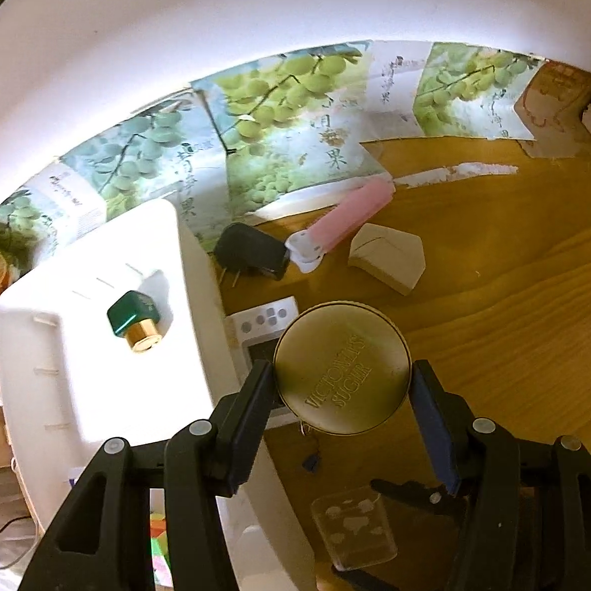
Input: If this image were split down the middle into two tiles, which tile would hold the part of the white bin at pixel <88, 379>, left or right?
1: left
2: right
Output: 1
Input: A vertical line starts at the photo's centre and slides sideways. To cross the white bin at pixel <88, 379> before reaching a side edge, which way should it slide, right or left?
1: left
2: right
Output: 1
